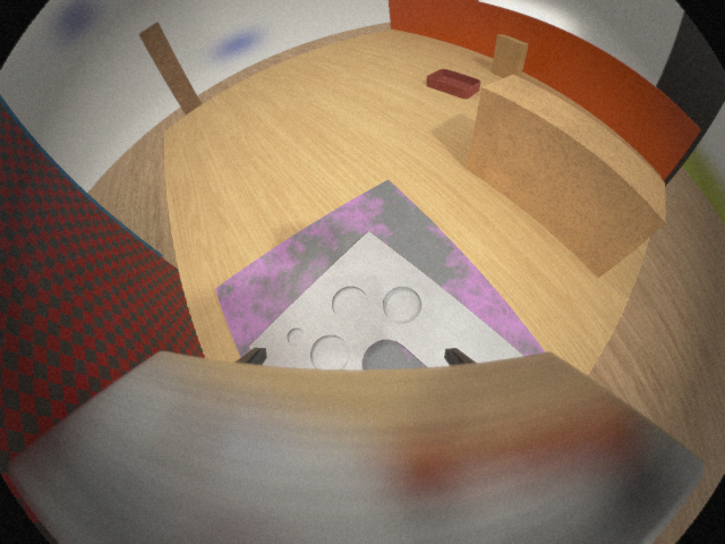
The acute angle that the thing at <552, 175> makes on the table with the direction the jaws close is 49°.
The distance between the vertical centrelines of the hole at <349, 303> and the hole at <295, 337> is 59 millimeters.
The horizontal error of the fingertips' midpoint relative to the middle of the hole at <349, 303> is 63 millimeters.
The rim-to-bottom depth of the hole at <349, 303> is 4 millimeters.
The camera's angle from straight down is 26°.
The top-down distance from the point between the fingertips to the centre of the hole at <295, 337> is 76 millimeters.
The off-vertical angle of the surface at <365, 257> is 90°.
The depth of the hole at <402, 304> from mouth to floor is 7 millimeters.
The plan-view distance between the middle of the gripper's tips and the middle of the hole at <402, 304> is 62 millimeters.
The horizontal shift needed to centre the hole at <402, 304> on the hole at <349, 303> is 48 millimeters.
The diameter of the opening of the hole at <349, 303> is 33 millimeters.
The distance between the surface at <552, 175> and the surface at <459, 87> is 293 millimeters.
